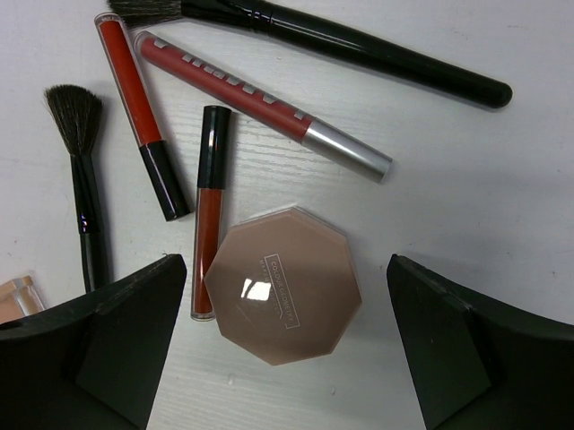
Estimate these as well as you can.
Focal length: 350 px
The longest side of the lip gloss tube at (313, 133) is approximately 13.2 centimetres.
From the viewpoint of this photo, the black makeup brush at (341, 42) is 15.1 centimetres away.
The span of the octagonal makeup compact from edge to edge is 6.2 centimetres.
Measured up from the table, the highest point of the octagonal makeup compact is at 2.7 centimetres.
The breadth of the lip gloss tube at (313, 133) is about 1.2 centimetres.
